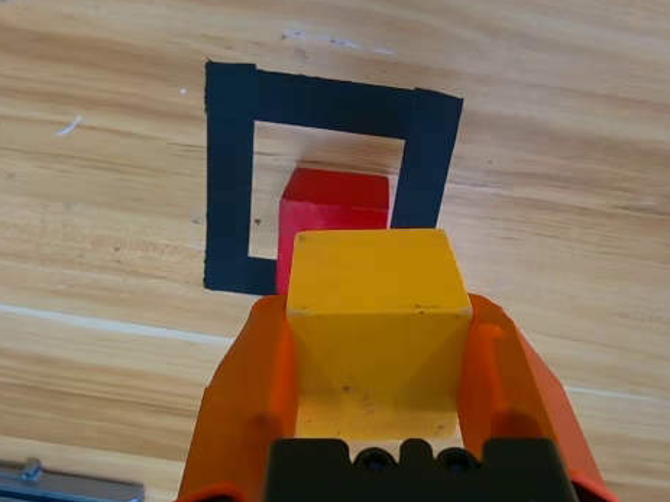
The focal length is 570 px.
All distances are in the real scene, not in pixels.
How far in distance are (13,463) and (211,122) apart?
24.9cm

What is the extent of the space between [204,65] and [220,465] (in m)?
0.18

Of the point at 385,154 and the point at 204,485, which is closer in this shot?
the point at 204,485

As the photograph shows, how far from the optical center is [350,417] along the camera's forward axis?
0.469 feet

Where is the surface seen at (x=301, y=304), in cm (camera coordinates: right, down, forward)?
(-0.8, 1.2, 12.9)

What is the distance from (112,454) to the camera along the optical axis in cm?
32.5

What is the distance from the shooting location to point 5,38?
0.761 ft

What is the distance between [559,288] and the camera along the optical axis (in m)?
0.26

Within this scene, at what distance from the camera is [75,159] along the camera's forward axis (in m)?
0.25

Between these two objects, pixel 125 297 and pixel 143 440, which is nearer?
pixel 125 297

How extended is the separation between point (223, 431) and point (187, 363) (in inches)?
8.08

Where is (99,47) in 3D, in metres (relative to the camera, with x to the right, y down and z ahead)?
(-0.093, -0.080, 0.230)

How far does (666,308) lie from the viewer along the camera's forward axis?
255 millimetres

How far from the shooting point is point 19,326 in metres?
0.29

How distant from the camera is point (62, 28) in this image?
0.23 metres

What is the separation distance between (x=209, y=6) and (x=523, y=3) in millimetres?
117

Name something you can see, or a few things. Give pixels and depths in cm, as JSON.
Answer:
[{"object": "cube", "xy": [375, 323], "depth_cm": 12.7}]
